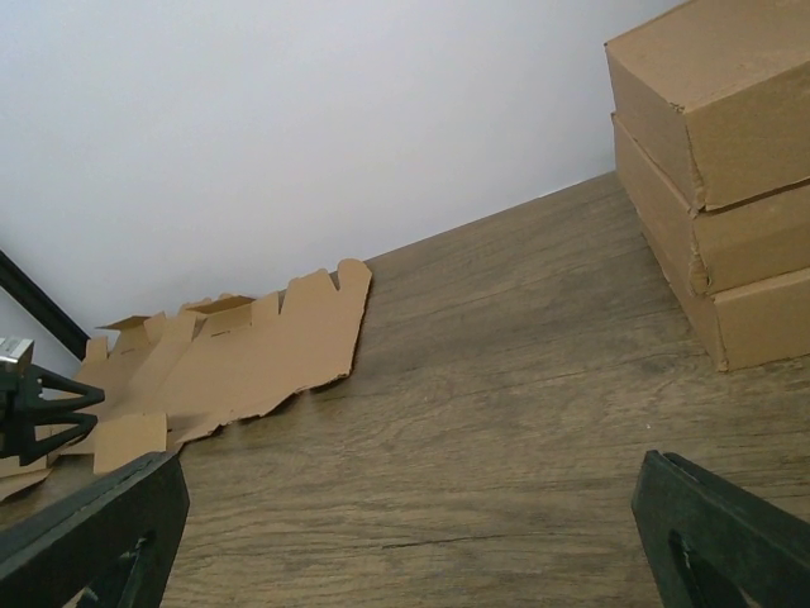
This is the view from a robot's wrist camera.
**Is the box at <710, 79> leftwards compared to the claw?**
No

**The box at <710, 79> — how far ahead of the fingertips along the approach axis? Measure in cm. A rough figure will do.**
17

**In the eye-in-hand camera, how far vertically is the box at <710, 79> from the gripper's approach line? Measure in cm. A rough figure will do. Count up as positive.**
7

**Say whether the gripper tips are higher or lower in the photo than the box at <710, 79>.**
Lower

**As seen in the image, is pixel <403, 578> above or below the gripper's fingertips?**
Below

